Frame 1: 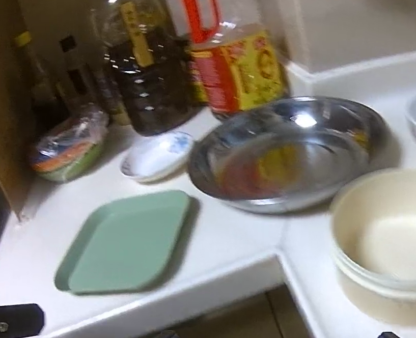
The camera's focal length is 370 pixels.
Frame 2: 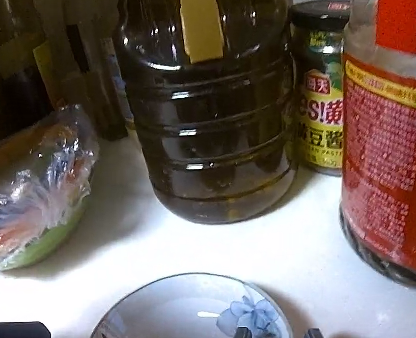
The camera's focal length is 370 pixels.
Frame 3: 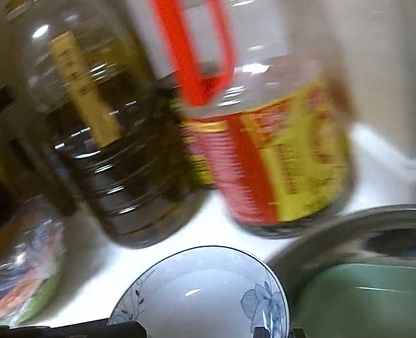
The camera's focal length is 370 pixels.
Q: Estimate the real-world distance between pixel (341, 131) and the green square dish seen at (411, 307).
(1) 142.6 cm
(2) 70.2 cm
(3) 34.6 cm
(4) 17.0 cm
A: 4
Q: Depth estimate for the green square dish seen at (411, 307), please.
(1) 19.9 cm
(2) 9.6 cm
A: 1
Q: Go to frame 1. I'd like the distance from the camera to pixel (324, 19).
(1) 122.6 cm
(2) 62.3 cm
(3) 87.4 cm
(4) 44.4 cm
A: 4
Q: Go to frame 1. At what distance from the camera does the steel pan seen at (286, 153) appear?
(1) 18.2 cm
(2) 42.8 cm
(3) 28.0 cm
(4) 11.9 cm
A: 2
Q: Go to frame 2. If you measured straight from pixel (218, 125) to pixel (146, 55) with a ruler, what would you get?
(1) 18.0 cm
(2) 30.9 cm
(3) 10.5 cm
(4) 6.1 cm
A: 4
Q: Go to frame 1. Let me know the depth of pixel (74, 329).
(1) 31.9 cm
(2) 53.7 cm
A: 1
